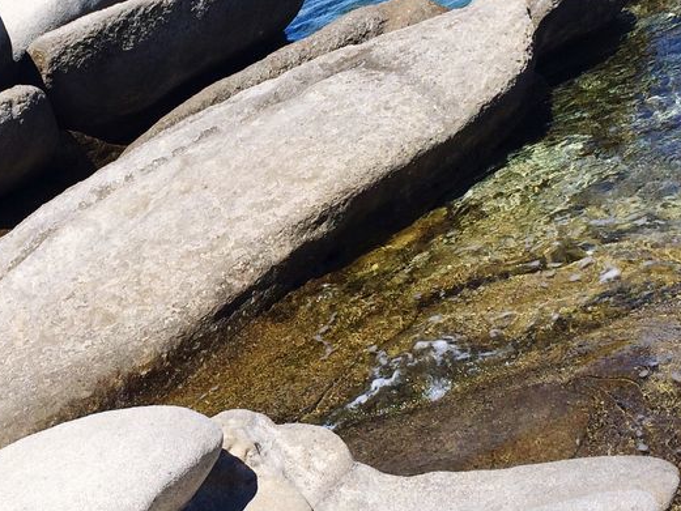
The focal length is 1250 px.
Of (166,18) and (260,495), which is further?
(166,18)

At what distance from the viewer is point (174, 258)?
6116 mm

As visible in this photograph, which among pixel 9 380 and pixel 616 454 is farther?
pixel 9 380

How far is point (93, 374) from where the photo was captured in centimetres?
571

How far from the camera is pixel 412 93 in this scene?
7.03m

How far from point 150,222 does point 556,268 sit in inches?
77.5

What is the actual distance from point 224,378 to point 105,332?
61cm

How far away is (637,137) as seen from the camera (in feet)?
24.1

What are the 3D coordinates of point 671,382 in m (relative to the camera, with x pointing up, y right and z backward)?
(-0.47, 1.22, -4.92)

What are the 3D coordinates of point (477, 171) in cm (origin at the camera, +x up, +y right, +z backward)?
(48, 77, -733)

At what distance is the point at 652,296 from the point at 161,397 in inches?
87.2

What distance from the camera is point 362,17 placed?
9.05 metres

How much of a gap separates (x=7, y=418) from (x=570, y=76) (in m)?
4.81

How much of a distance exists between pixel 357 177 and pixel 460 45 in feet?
4.49

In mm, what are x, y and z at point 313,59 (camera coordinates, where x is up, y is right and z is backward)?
(1268, -183, -8131)

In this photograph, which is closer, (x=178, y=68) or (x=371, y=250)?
(x=371, y=250)

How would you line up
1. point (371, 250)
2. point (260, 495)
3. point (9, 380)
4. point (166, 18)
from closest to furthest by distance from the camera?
point (260, 495) < point (9, 380) < point (371, 250) < point (166, 18)

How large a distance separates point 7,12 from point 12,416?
3.47m

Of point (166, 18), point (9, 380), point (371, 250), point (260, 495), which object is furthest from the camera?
point (166, 18)

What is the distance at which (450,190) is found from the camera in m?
7.13

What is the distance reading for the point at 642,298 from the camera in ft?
18.4

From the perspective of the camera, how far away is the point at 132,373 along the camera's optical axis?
578 centimetres

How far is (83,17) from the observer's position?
311 inches
